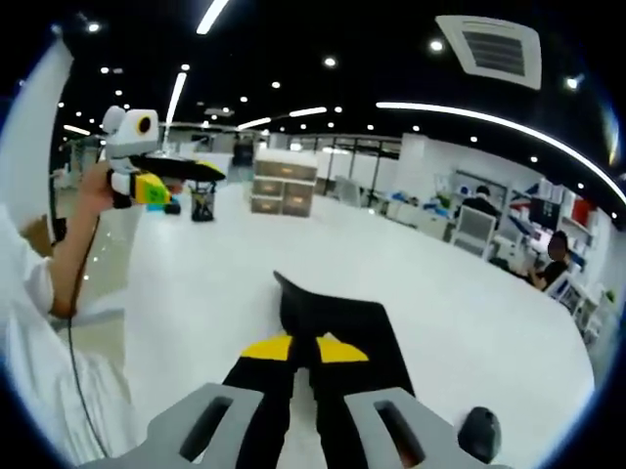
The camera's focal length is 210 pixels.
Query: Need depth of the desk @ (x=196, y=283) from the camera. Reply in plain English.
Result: Around 0.306 meters.
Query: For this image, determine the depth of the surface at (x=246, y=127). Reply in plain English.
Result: It's 5.859 meters away.
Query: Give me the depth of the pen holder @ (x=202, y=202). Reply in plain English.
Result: Close to 0.583 meters.
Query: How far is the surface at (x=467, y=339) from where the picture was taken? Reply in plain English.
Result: Around 0.250 meters.
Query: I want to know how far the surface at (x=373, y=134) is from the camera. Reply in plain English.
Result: Roughly 5.189 meters from the viewpoint.
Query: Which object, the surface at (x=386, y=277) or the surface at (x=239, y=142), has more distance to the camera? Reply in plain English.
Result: The farther one is the surface at (x=239, y=142).
